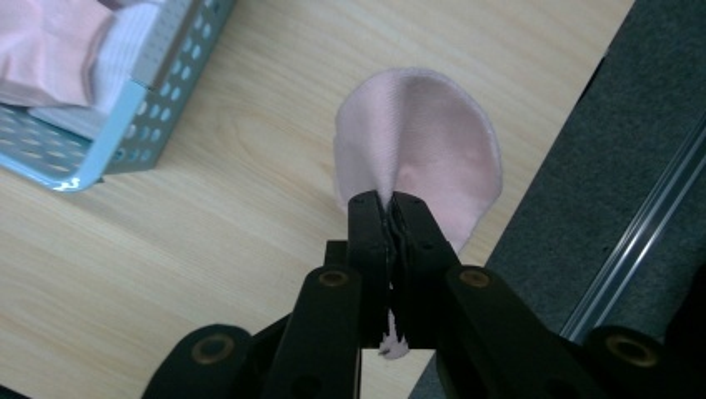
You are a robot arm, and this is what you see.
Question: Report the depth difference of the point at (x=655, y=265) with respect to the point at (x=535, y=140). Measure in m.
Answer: 0.697 m

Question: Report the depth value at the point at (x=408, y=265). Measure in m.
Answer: 0.081 m

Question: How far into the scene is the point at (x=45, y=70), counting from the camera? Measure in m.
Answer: 0.229 m

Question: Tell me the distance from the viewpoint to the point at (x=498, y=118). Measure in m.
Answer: 0.266 m

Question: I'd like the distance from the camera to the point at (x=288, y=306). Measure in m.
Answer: 0.272 m

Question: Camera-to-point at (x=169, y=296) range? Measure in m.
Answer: 0.267 m

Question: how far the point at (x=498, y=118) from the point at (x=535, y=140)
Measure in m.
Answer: 0.033 m

